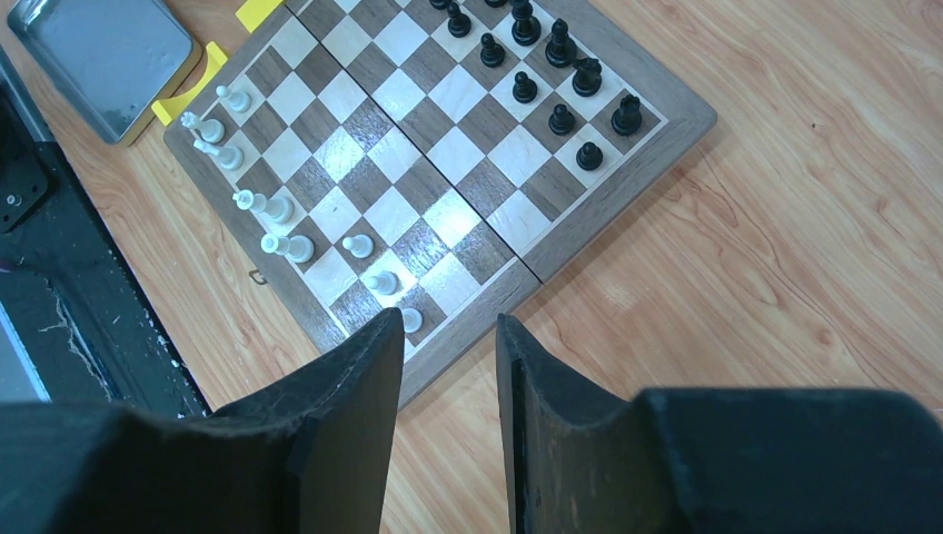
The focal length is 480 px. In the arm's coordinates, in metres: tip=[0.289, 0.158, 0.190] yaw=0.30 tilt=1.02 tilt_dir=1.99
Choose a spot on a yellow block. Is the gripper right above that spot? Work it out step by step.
Yellow block: at (168, 108)
Going straight down, the gripper lands at: (514, 323)
Offset right in the image ~ -0.273 m
Offset up in the image ~ 0.173 m
Image right, in the arm's axes = (cos(yaw), sin(yaw)) = (cos(0.30), sin(0.30)) = (0.955, 0.296)
Image up, in the arm's axes = (-sin(yaw), cos(yaw)) = (-0.296, 0.955)
Move = offset right * image right + offset up * image up = -0.273 * (0.955, 0.296) + 0.173 * (-0.296, 0.955) = (-0.312, 0.084) m
New position = tip + move = (0.289, 0.158) + (-0.312, 0.084) = (-0.023, 0.242) m
Distance to move = sqrt((-0.312)**2 + 0.084**2) = 0.323 m
Lined up (within 0.02 m)? 0.323 >= 0.02, so no
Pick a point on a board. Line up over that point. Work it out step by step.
Board: at (384, 134)
Going straight down, the gripper lands at: (514, 323)
Offset right in the image ~ -0.084 m
Offset up in the image ~ 0.130 m
Image right, in the arm's axes = (cos(yaw), sin(yaw)) = (cos(0.30), sin(0.30)) = (0.955, 0.296)
Image up, in the arm's axes = (-sin(yaw), cos(yaw)) = (-0.296, 0.955)
Move = offset right * image right + offset up * image up = -0.084 * (0.955, 0.296) + 0.130 * (-0.296, 0.955) = (-0.119, 0.099) m
New position = tip + move = (0.289, 0.158) + (-0.119, 0.099) = (0.170, 0.257) m
Distance to move = sqrt((-0.119)**2 + 0.099**2) = 0.155 m
Lined up already (within 0.02 m)? 0.155 >= 0.02, so no
